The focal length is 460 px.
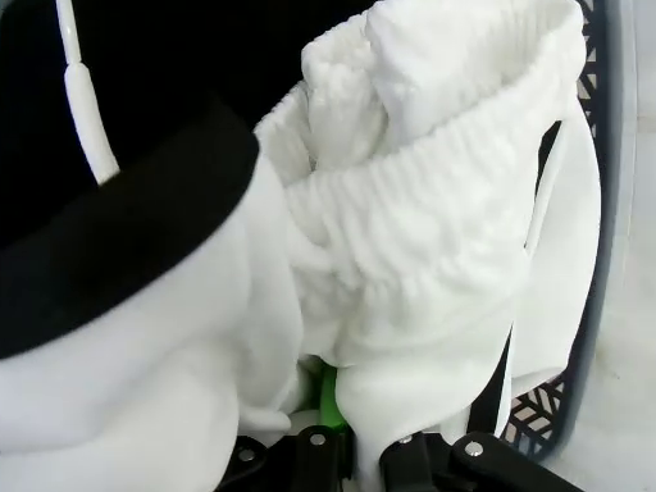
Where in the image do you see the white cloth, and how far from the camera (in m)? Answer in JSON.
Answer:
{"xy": [427, 223], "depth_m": 0.095}

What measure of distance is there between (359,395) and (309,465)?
2.2 centimetres

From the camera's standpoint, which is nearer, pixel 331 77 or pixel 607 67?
pixel 331 77

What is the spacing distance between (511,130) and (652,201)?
141.9 centimetres

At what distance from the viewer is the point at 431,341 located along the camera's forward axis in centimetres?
10.3

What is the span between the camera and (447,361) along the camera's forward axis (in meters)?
0.107

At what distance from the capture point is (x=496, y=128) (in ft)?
0.300

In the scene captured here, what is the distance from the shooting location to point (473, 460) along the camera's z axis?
93 mm

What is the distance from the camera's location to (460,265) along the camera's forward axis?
0.097 metres

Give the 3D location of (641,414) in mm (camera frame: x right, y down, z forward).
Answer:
(1081, 595, 1274)

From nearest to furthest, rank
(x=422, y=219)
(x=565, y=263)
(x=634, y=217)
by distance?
(x=422, y=219), (x=565, y=263), (x=634, y=217)

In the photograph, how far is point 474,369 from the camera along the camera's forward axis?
110 mm

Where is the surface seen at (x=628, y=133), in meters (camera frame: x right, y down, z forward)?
(0.922, -0.343, 1.186)

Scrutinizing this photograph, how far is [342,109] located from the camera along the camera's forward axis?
105 millimetres

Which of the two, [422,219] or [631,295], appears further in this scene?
[631,295]

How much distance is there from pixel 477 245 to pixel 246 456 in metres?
0.069

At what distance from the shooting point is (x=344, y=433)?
0.107 metres

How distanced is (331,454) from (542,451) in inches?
7.74

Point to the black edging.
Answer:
(106,249)
